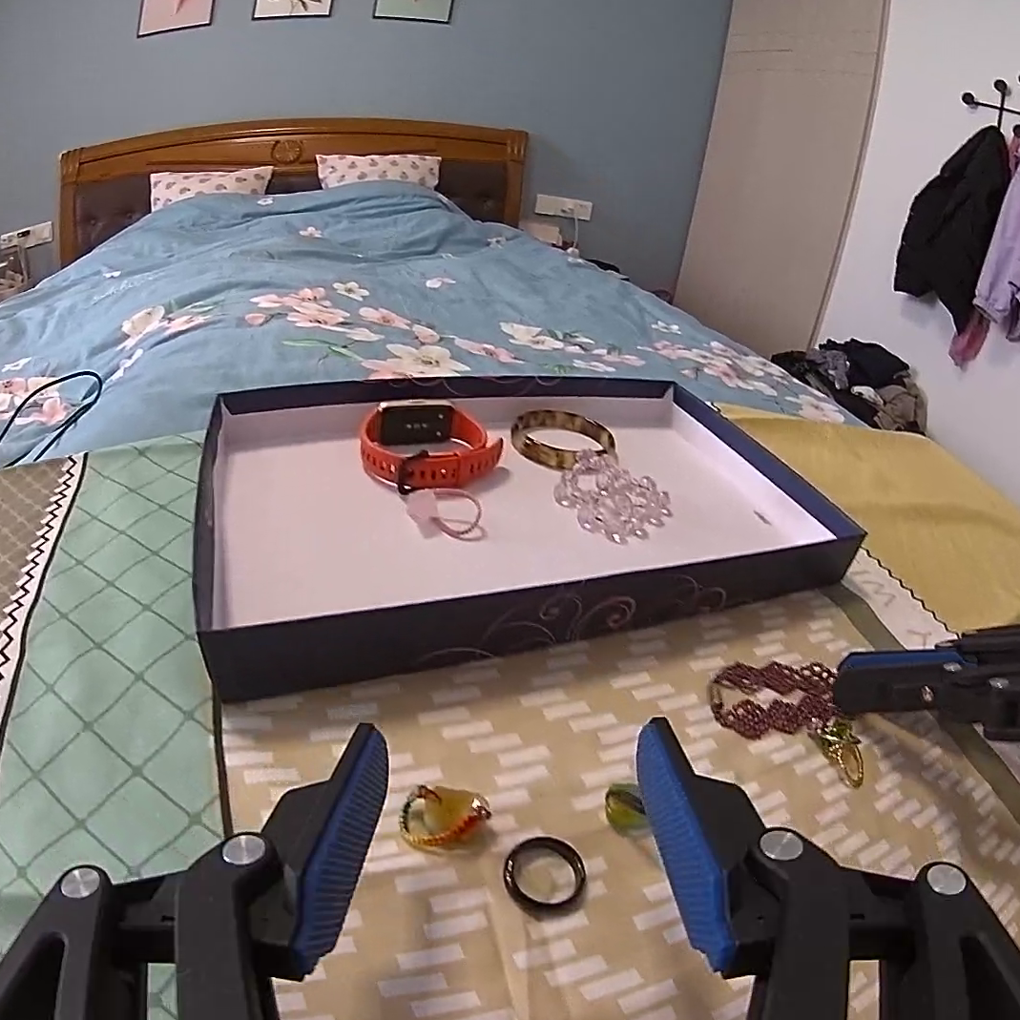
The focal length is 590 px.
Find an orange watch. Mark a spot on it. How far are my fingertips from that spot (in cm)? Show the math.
Where the fingertips would meet: pixel (510, 738), depth ≈ 13.1 cm
Orange watch: pixel (401, 424), depth ≈ 30.3 cm
Ahead = object depth − fingertip depth = 30.3 − 13.1 = 17.2 cm
Right of the fingertips ≈ -5.9 cm
Down from the fingertips ≈ -12.1 cm
Distance = √(ahead² + right² + down²) = √(17.2² + (-5.9)² + (-12.1)²) = 21.8 cm
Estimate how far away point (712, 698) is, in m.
0.20
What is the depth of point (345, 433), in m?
0.31
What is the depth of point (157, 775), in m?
0.14
